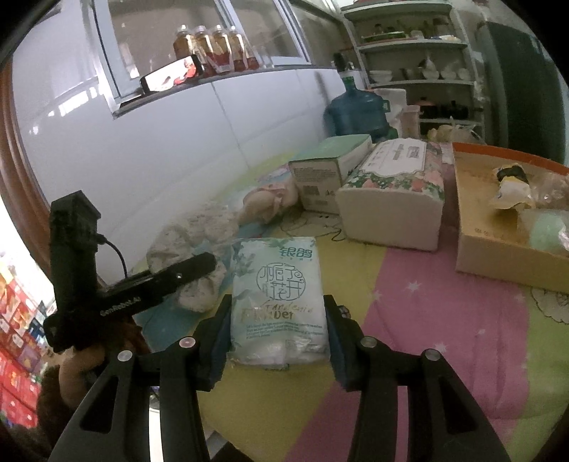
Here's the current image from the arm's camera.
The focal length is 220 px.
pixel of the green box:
<327, 171>
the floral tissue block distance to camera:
0.13 m
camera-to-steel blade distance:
Steel blade not found
